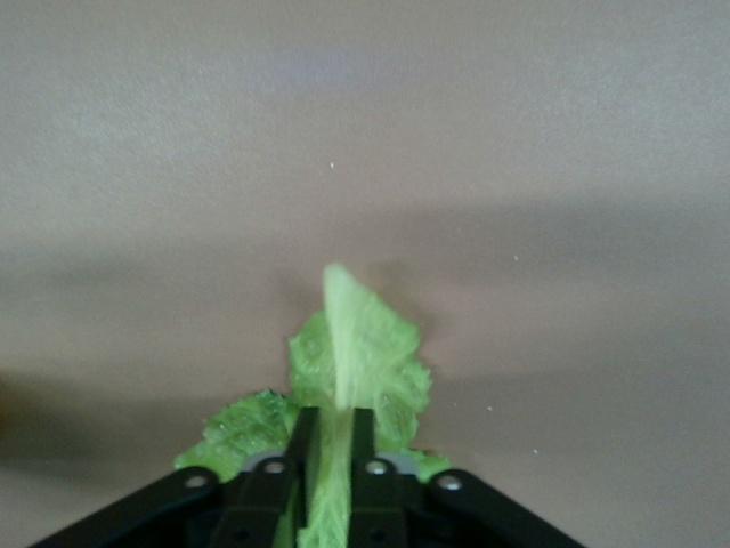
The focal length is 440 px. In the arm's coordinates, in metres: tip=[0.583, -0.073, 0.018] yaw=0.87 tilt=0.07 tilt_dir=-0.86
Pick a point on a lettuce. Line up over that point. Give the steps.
Lettuce: pixel (354, 359)
Going straight down, the gripper lands at: (338, 436)
Offset right in the image: about 0.007 m
Offset up in the image: about 0.028 m
Image right, in the arm's axes = (cos(yaw), sin(yaw)) = (cos(0.87), sin(0.87)) = (0.645, 0.764)
Image up, in the arm's axes = (-sin(yaw), cos(yaw)) = (-0.764, 0.645)
Move = offset right * image right + offset up * image up = 0.007 * (0.645, 0.764) + 0.028 * (-0.764, 0.645) = (-0.017, 0.023) m
Target = tip + move = (0.583, -0.073) + (-0.017, 0.023) = (0.566, -0.050) m
Length of the move = sqrt((-0.017)^2 + 0.023^2) = 0.029 m
Lined up before moving (within 0.02 m)? 0.029 >= 0.02, so no
